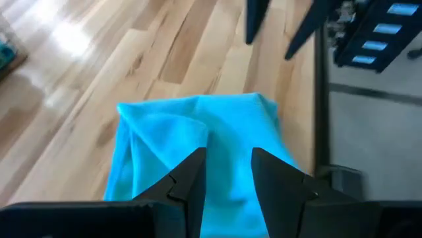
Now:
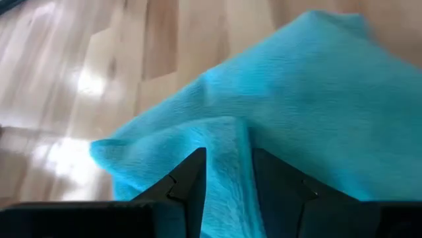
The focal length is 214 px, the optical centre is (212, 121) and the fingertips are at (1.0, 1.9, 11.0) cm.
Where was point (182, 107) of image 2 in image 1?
[181, 107]
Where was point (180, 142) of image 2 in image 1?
[174, 123]
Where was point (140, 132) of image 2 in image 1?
[152, 109]
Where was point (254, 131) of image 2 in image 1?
[211, 135]
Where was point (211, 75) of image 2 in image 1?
[202, 98]
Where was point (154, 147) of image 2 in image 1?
[158, 122]
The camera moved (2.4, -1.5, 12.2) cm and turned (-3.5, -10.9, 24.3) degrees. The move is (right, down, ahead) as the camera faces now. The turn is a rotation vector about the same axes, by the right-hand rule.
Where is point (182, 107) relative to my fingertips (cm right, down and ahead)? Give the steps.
Match in image 1: (181, 107)
Lens distortion: small
Without the rotation = (181, 107) rotated by (3.5, 10.9, -24.3) degrees = (215, 100)
Parallax in x = 215 - 182 = 33 px
Pixels from centre = 215 - 212 = 3 px
Depth = (focal length * move right - pixels from centre * move ahead) / parallax = (214 * 2.4 - 3 * 12.2) / 33 = (513.6 - 36.6) / 33 = 477 / 33 = 14.5 cm
Right of the camera = (x - centre x) * depth / focal length = (182 - 212) * 14.5 / 214 = -2.0 cm
Down from the camera = (y - centre y) * depth / focal length = (107 - 121) * 14.5 / 214 = -0.9 cm
From the fingertips = (right, down, depth) - fingertips = (-2.0, -0.9, 14.5) - (1.0, 1.9, 11.0) = (-3.0, -2.8, 3.5) cm
Is that point where the fingertips would close? no
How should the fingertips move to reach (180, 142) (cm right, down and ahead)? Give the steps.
Match in image 1: (174, 123)
Lens distortion: small
Without the rotation = (174, 123) rotated by (3.5, 10.9, -24.3) degrees = (215, 117)
Parallax in x = 215 - 180 = 35 px
Pixels from centre = 215 - 212 = 3 px
Depth = (focal length * move right - pixels from centre * move ahead) / parallax = (214 * 2.4 - 3 * 12.2) / 35 = (513.6 - 36.6) / 35 = 477 / 35 = 13.6 cm
Right of the camera = (x - centre x) * depth / focal length = (180 - 212) * 13.6 / 214 = -2.0 cm
Down from the camera = (y - centre y) * depth / focal length = (142 - 121) * 13.6 / 214 = 1.3 cm
From the fingertips = (right, down, depth) - fingertips = (-2.0, 1.3, 13.6) - (1.0, 1.9, 11.0) = (-3.0, -0.6, 2.6) cm
Is that point where the fingertips would close? no
